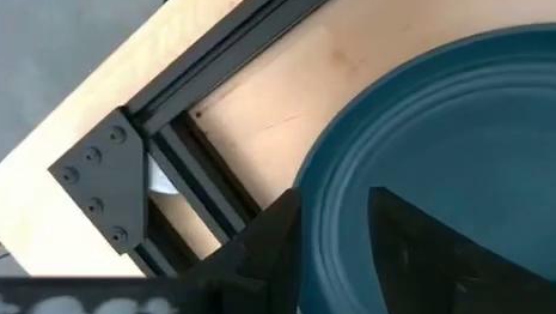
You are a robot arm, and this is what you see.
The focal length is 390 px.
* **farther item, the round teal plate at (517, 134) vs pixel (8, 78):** pixel (8, 78)
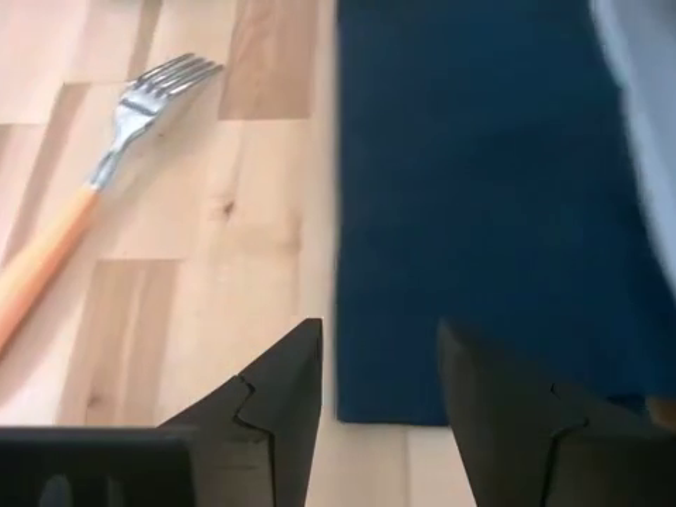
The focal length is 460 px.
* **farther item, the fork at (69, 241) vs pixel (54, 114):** pixel (54, 114)
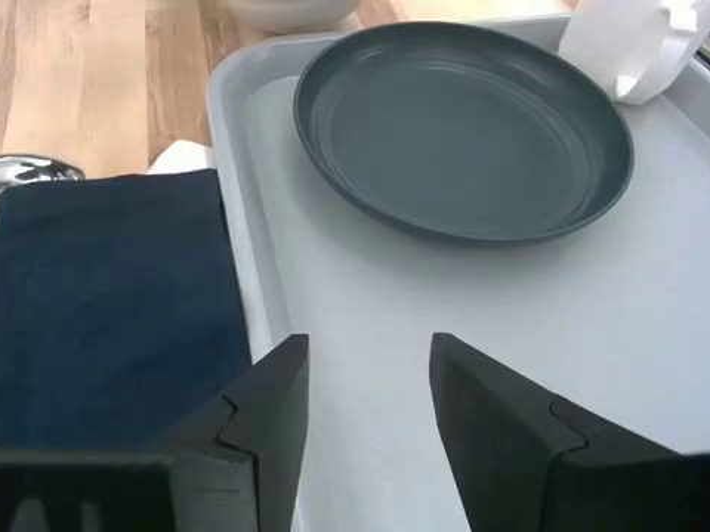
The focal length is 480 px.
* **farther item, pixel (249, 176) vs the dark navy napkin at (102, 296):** pixel (249, 176)
